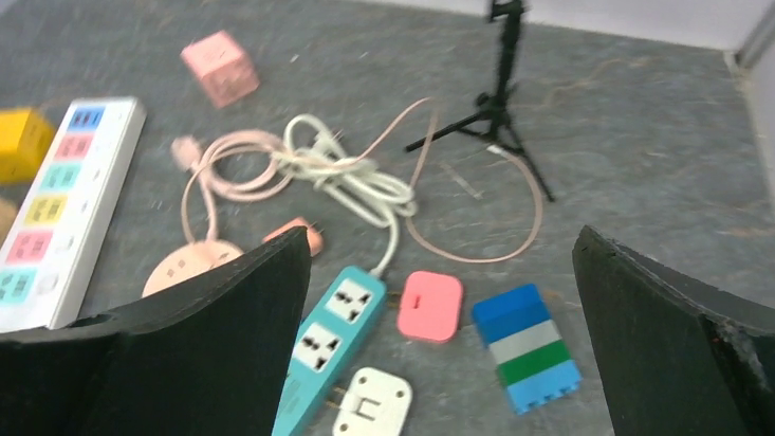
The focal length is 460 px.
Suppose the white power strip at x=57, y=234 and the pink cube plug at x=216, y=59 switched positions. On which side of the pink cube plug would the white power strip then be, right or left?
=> right
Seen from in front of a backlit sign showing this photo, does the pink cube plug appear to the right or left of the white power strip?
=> right
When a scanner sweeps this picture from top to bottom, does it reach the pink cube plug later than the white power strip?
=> no
